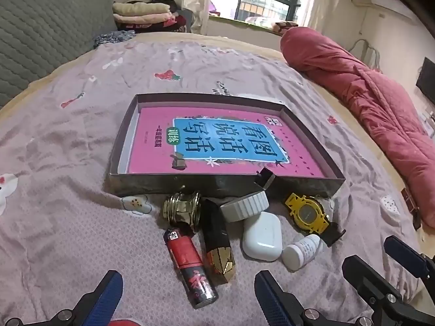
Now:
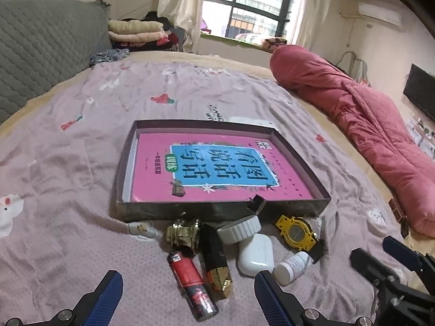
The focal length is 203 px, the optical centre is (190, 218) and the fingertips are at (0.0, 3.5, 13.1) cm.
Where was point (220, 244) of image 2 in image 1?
[223, 222]
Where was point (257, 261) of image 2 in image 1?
[264, 242]
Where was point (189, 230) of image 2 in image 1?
[187, 205]
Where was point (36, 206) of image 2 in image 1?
[29, 184]
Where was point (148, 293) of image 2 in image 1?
[140, 275]
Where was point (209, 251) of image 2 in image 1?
[210, 229]
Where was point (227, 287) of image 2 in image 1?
[228, 270]
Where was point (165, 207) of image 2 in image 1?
[162, 179]
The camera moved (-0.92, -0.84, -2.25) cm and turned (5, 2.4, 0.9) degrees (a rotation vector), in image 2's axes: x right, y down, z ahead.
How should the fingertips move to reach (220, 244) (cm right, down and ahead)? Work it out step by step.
In image 1: (223, 222)
Lens distortion: small
Without the rotation = (223, 222) rotated by (-5, -2.4, -0.9) degrees = (215, 239)
Disparity in x = 215 - 220 = -5 px, too small to triangulate
Depth ≈ 22.4 cm
Right of the camera = (x - centre x) · depth / focal length = (220 - 190) · 22.4 / 203 = 3.3 cm
Down from the camera = (y - centre y) · depth / focal length = (244 - 218) · 22.4 / 203 = 2.9 cm
Offset = (right, down, depth) - fingertips = (3.3, 2.9, 22.4) - (0.0, 3.5, 13.1) = (3.3, -0.6, 9.3) cm
Between the fingers? no
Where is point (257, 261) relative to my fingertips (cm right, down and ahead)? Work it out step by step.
In image 1: (264, 242)
Lens distortion: small
Without the rotation = (264, 242) rotated by (-5, -2.4, -0.9) degrees = (256, 259)
Disparity in y = 259 - 261 = -2 px, too small to triangulate
Depth ≈ 21.8 cm
Right of the camera ≈ 7.6 cm
Down from the camera ≈ 4.8 cm
Offset = (right, down, depth) - fingertips = (7.6, 4.8, 21.8) - (0.0, 3.5, 13.1) = (7.6, 1.3, 8.7) cm
Between the fingers? no
